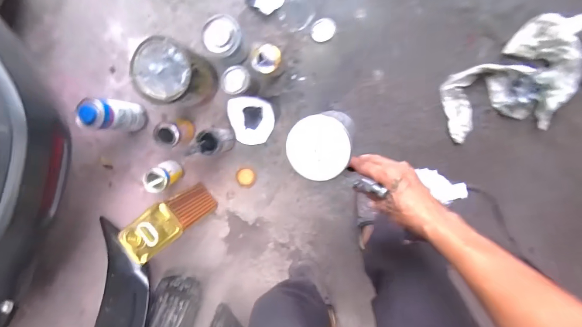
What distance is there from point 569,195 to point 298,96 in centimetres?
89.7

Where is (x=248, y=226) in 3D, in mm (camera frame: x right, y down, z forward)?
(-136, 199, 1023)

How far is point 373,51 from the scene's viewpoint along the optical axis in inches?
37.18

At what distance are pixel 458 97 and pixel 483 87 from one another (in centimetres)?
6.9

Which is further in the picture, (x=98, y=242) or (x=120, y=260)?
(x=98, y=242)

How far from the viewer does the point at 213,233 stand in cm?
106.3

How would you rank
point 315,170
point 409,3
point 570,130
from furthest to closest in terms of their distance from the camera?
point 570,130
point 409,3
point 315,170

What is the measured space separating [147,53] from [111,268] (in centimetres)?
68.9

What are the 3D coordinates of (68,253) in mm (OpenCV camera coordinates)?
(-776, 316, 1132)

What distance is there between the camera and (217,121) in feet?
3.36

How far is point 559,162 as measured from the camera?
1017mm

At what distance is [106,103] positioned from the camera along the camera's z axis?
0.86 metres

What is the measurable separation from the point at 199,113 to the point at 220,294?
0.58 meters

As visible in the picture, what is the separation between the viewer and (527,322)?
31.4cm

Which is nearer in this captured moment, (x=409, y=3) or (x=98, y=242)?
(x=409, y=3)

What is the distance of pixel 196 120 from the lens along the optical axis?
3.218 ft

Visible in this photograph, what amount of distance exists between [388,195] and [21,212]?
0.68 meters

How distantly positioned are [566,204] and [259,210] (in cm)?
96.7

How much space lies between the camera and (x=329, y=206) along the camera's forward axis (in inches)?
39.54

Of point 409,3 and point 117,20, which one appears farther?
point 117,20

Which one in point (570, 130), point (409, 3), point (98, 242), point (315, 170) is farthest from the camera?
point (98, 242)

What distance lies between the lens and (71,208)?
1.08 metres

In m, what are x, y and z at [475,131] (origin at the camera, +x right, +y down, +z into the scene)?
(0.539, -0.094, 0.945)
